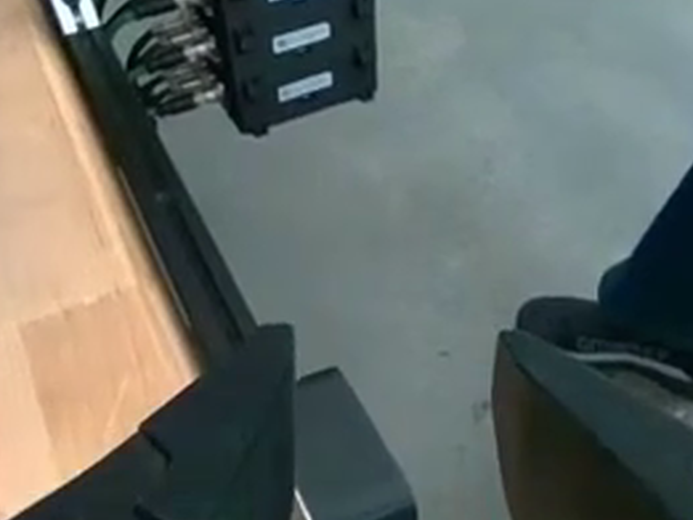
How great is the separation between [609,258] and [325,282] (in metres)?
0.465

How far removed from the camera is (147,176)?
0.365 meters

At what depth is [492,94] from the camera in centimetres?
174.0

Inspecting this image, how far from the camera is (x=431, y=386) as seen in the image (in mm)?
1255

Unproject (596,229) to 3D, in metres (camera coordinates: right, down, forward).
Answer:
(0.417, -0.053, 1.465)

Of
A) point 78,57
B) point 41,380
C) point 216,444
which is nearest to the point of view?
point 216,444

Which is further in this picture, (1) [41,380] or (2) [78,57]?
(2) [78,57]

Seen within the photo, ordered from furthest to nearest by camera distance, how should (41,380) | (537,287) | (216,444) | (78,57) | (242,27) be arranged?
1. (537,287)
2. (242,27)
3. (78,57)
4. (41,380)
5. (216,444)

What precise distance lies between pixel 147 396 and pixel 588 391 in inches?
8.78

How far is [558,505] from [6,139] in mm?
359

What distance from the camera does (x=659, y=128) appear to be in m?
1.648

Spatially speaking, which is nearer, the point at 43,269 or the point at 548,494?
the point at 548,494

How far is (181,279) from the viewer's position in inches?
12.70

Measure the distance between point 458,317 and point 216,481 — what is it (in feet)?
4.237

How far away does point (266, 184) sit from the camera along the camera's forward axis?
1.575 m

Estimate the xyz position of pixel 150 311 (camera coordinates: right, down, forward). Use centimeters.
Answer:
(-7.2, 1.9, 31.4)

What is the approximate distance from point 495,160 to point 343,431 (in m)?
1.428

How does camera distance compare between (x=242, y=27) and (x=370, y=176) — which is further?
(x=370, y=176)

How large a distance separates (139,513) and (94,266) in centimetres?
28.2

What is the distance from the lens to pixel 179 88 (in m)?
0.638

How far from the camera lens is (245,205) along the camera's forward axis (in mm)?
1537

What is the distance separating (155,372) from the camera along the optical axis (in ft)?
0.970

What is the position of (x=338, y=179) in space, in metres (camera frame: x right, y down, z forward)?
(-0.017, -0.150, 1.572)
